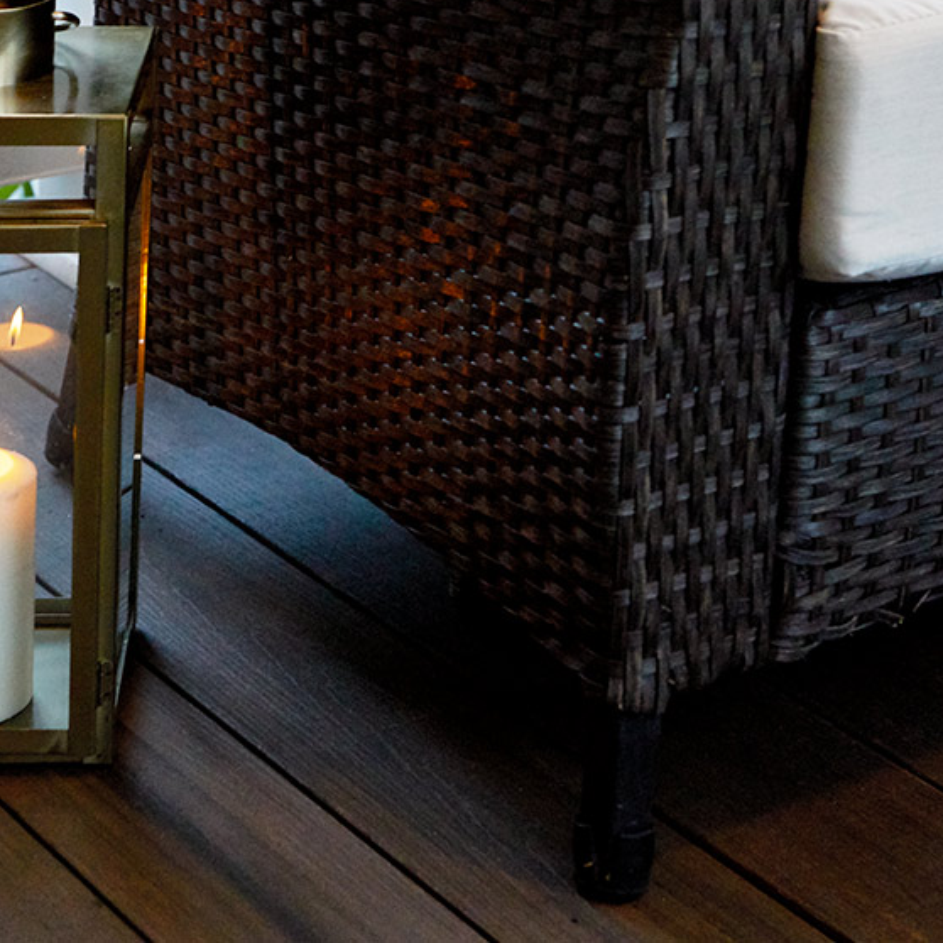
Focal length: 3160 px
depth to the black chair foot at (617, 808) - 1.67 meters
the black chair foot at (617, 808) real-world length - 0.10 meters
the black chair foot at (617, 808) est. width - 0.04 meters
